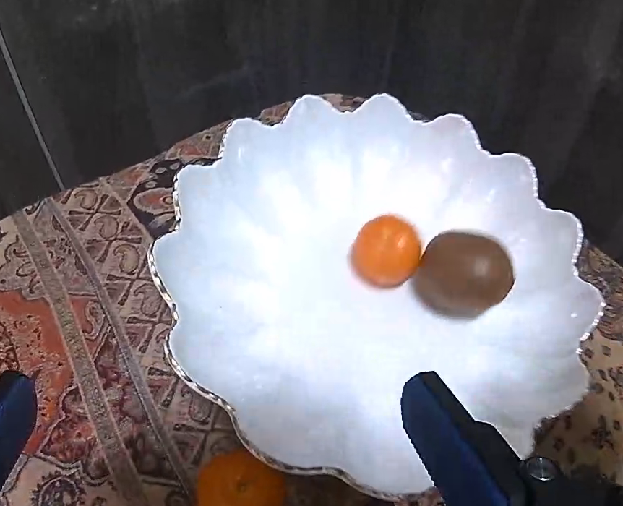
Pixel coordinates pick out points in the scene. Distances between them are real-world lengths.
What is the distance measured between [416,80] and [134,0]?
368 mm

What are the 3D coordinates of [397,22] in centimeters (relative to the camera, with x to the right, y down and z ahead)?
(12.3, -29.2, 51.4)

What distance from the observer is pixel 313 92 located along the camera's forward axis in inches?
20.68

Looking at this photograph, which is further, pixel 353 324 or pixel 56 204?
pixel 56 204

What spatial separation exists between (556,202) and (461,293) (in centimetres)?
26.1

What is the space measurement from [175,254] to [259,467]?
0.421ft

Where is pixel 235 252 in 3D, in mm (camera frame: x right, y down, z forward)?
(-50, 0, 290)

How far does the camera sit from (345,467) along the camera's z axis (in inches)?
7.61

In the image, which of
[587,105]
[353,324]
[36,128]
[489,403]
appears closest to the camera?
[489,403]

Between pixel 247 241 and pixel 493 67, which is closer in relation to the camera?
pixel 247 241

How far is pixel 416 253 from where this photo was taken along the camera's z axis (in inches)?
11.69

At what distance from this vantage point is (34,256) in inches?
11.85

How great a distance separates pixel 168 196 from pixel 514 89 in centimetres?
37.3

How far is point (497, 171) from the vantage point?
323mm

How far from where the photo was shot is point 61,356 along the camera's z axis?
25.7 centimetres

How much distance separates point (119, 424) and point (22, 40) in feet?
0.981

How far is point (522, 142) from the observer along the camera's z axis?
1.475ft

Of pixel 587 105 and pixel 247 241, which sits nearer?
pixel 247 241

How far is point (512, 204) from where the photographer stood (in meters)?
0.316

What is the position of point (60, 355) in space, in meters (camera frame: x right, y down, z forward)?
(-0.166, 0.071, 0.258)

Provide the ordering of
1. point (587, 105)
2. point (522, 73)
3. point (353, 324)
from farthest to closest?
point (522, 73)
point (587, 105)
point (353, 324)

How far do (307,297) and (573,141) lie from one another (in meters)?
0.326

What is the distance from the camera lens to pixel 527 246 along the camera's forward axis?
30.4 centimetres
